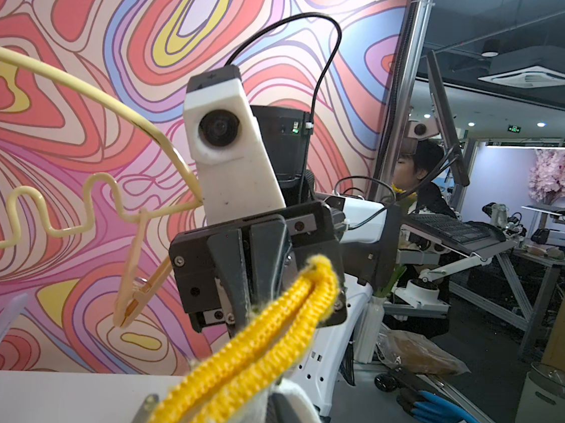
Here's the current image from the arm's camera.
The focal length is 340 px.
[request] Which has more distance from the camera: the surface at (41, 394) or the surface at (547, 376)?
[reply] The surface at (547, 376)
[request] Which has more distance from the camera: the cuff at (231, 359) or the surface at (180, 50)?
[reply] The surface at (180, 50)
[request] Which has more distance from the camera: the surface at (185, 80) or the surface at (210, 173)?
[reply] The surface at (185, 80)
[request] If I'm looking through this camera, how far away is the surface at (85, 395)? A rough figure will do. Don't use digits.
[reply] Five hundred seventy-eight millimetres
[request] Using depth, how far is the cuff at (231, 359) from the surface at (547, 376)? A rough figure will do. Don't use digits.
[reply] Two thousand six hundred forty-four millimetres
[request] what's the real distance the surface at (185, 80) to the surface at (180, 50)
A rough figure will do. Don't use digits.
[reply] Fifty-two millimetres
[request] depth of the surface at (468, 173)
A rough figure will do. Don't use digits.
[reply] Six hundred sixty millimetres
